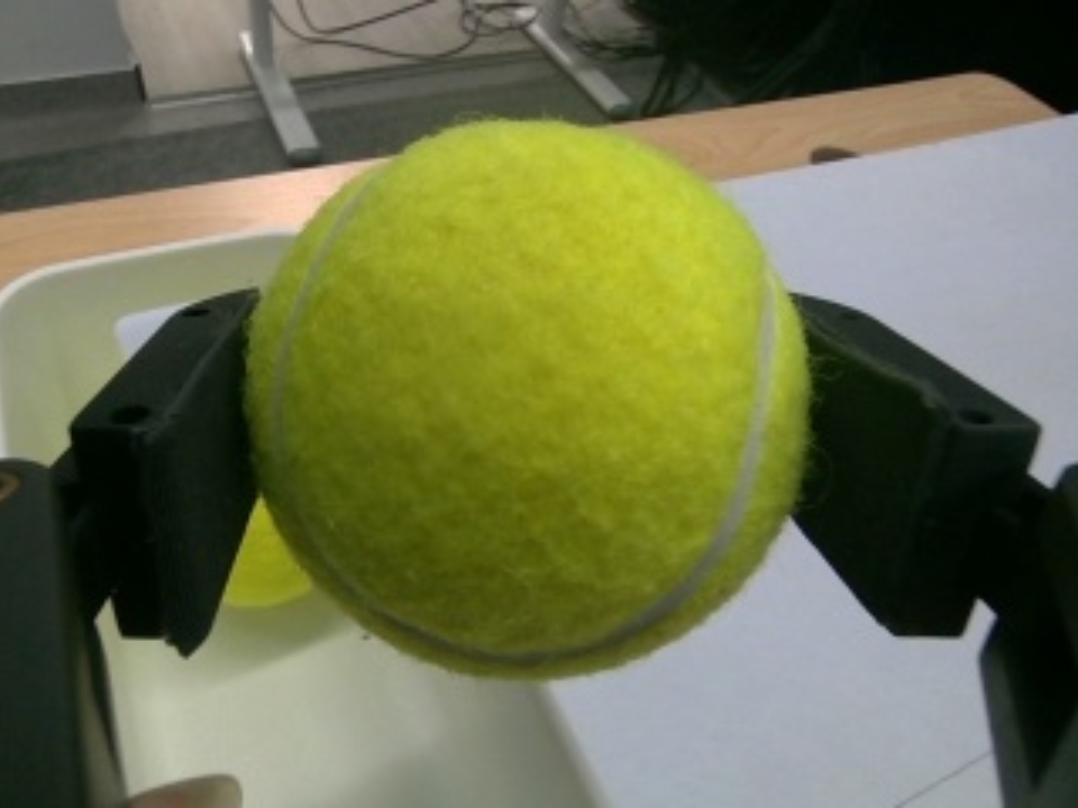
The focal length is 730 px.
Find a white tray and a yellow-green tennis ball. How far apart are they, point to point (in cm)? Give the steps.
White tray: pixel (294, 708), depth ≈ 22.9 cm
Yellow-green tennis ball: pixel (527, 358), depth ≈ 7.6 cm
Offset across the image ≈ 11.7 cm
Depth offset = 22.9 − 7.6 = 15.3 cm
Total distance = √(offset across the image² + depth offset²) = √(11.7² + 15.3²) = 19.3 cm
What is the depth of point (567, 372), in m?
0.08
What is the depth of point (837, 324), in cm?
9.5
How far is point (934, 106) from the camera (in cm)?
59.5
